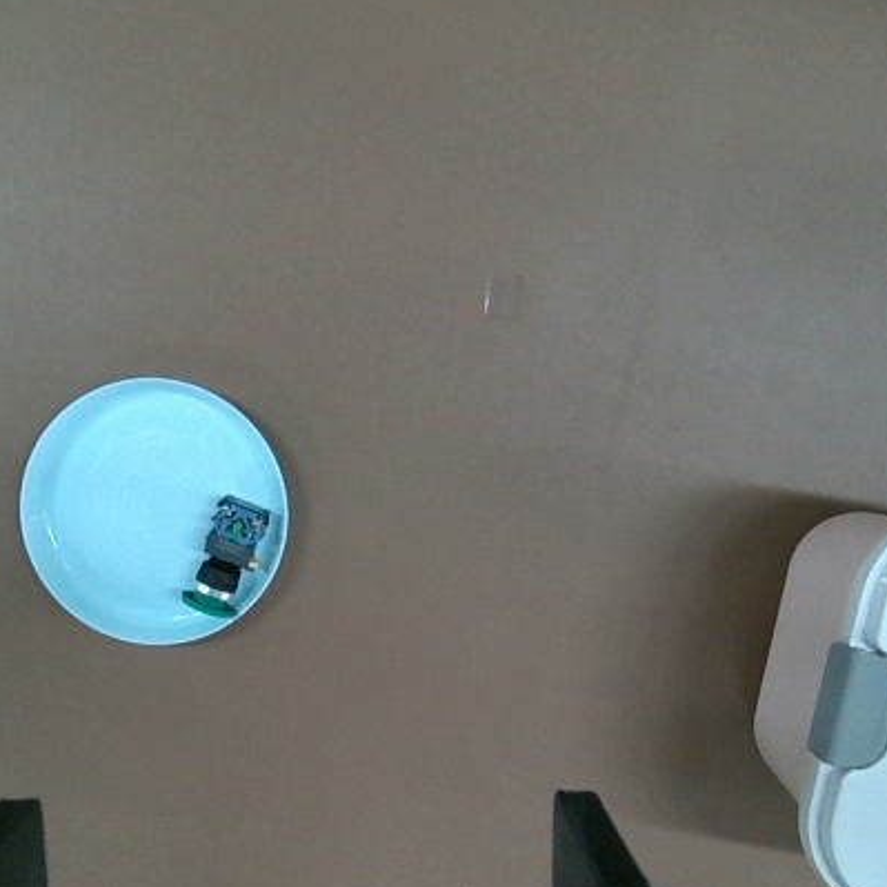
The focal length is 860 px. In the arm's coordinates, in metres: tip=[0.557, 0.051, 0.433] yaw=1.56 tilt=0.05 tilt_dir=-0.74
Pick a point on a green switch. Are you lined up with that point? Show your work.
Green switch: pixel (227, 556)
Spot straight below the gripper: (364, 493)
Offset right in the picture ≈ -0.092 m
Offset up in the picture ≈ -0.037 m
Picture right, in the arm's axes = (cos(yaw), sin(yaw)) = (cos(1.56), sin(1.56)) = (0.011, 1.000)
Picture up, in the arm's axes = (-sin(yaw), cos(yaw)) = (-1.000, 0.011)
Move = offset right × picture right + offset up × picture up = -0.092 × (0.011, 1.000) + (-0.037) × (-1.000, 0.011) = (0.036, -0.092) m
Target = tip + move = (0.557, 0.051) + (0.036, -0.092) = (0.593, -0.041) m
Length of the move = √(0.036² + (-0.092)²) = 0.099 m
Lined up (within 0.02 m)? 0.099 ≥ 0.02, so no
